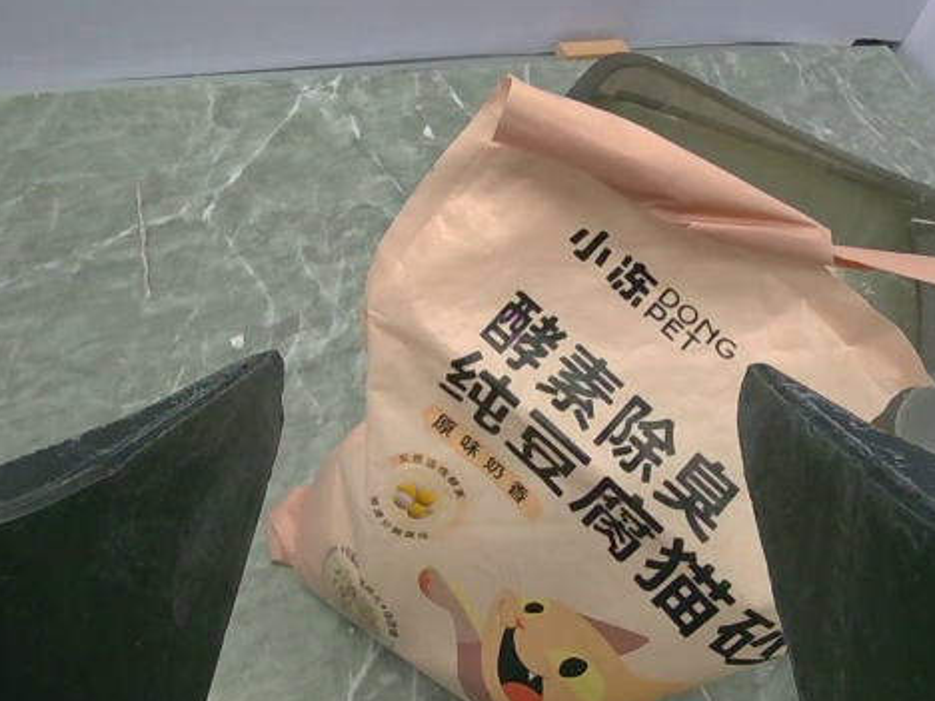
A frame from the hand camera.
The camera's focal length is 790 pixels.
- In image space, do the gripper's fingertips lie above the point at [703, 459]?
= yes
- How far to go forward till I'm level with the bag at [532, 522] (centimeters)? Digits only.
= 3.1
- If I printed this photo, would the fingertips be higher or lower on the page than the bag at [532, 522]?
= higher
